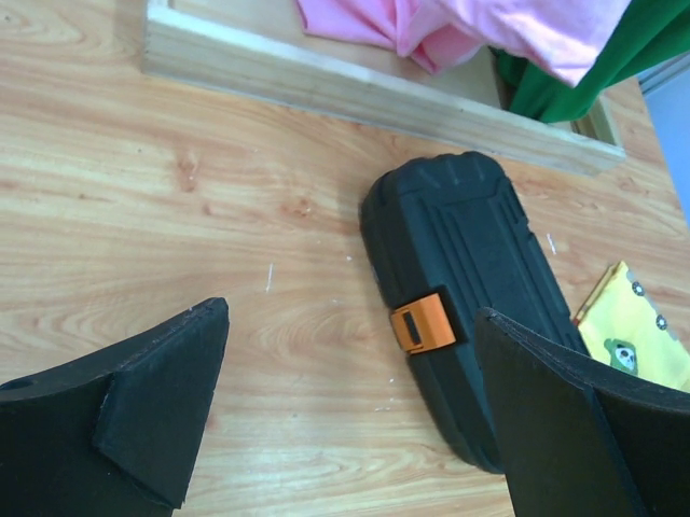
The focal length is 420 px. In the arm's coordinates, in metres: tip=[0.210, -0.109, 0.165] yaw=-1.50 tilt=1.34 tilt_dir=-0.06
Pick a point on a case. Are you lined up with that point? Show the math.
Case: at (474, 259)
Where the gripper would land if lowered vertically: (237, 377)
Gap right in the picture ≈ 0.151 m
Gap up in the picture ≈ 0.094 m
Picture right, in the arm's axes = (cos(yaw), sin(yaw)) = (cos(-1.50), sin(-1.50)) = (0.071, -0.997)
Picture up, in the arm's axes = (-sin(yaw), cos(yaw)) = (0.997, 0.071)
Move = gap right × picture right + gap up × picture up = 0.151 × (0.071, -0.997) + 0.094 × (0.997, 0.071) = (0.104, -0.144) m
New position = tip + move = (0.210, -0.109) + (0.104, -0.144) = (0.314, -0.253) m
Distance to move = √(0.104² + (-0.144)²) = 0.178 m
Lined up (within 0.02 m)? 0.178 ≥ 0.02, so no
